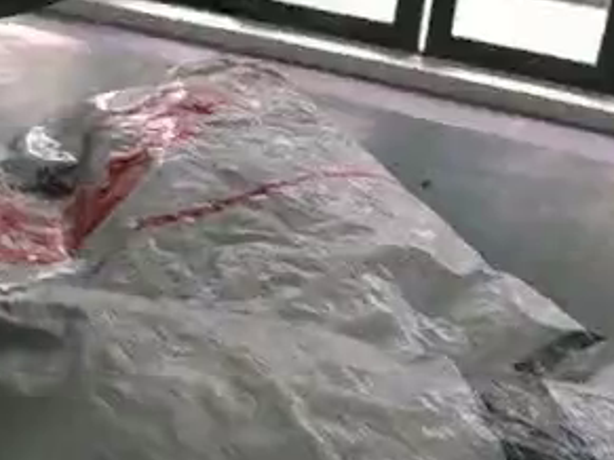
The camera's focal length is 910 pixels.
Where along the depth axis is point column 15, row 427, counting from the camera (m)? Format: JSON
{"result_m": 0.151}
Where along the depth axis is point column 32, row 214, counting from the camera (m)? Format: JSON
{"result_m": 0.316}
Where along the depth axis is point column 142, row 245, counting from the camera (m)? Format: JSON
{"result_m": 0.269}
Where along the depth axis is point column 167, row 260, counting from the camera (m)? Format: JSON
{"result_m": 0.264}
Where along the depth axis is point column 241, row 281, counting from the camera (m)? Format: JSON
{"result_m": 0.253}
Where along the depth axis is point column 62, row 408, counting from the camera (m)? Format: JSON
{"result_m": 0.154}
